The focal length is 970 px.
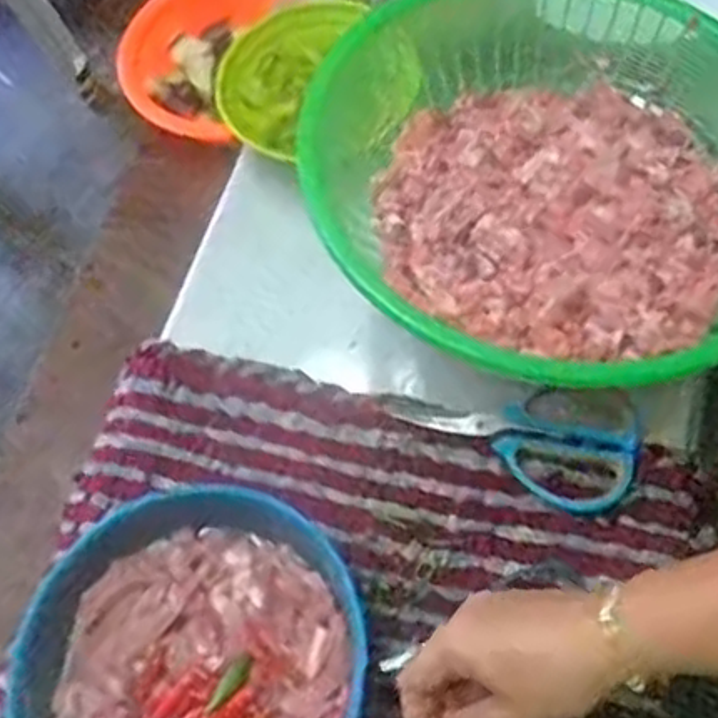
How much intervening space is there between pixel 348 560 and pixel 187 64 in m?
0.77

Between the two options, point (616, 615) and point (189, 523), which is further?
point (189, 523)

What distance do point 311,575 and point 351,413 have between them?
13.5cm

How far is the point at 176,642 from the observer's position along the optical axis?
2.110 ft

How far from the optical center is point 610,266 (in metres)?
0.66

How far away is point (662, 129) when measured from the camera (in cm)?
71.0

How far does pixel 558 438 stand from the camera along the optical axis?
2.271 feet

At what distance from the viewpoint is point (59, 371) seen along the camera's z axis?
3.731 feet

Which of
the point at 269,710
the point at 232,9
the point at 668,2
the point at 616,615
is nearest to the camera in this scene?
the point at 616,615

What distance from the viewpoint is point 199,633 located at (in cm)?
63.1

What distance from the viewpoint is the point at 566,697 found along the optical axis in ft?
1.62

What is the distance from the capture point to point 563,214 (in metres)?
0.68

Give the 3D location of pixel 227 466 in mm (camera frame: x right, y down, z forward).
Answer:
(-96, 79, 737)

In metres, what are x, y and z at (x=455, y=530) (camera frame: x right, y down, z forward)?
(0.067, 0.118, 0.690)

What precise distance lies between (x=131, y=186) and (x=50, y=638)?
0.72 meters

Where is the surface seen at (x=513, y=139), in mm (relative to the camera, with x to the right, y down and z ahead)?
(115, -164, 710)

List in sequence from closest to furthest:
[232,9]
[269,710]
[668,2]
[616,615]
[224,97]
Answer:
[616,615] < [269,710] < [668,2] < [224,97] < [232,9]

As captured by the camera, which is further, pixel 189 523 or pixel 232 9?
pixel 232 9

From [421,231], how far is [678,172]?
20.0cm

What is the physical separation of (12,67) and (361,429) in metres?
1.33

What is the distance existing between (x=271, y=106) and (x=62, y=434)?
0.46 m

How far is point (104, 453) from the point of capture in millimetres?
765
